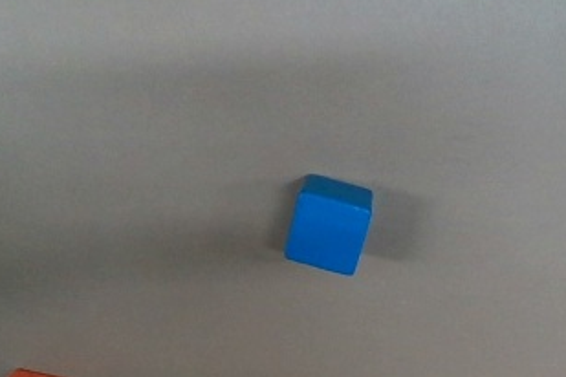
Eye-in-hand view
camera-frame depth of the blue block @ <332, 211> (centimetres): 46.9
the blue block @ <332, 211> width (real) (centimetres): 4.9
